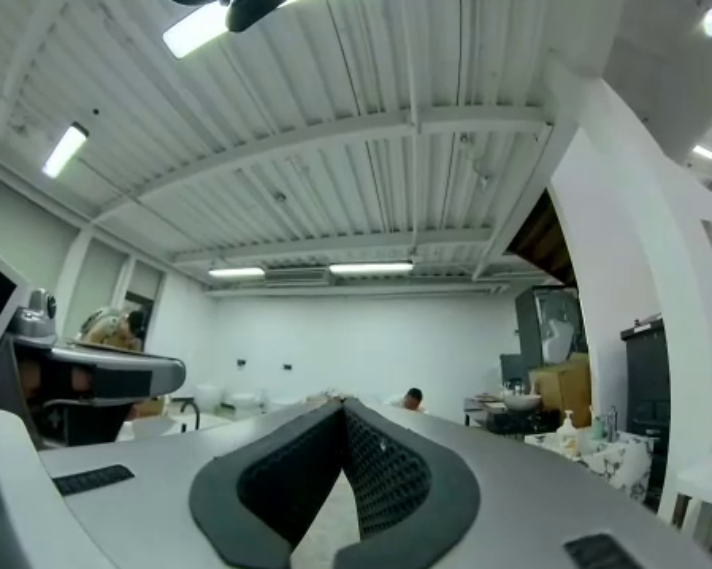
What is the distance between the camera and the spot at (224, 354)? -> 4.63 metres
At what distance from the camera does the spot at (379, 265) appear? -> 3.25 metres
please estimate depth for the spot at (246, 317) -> 4.81 metres
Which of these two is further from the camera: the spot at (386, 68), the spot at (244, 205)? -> the spot at (244, 205)
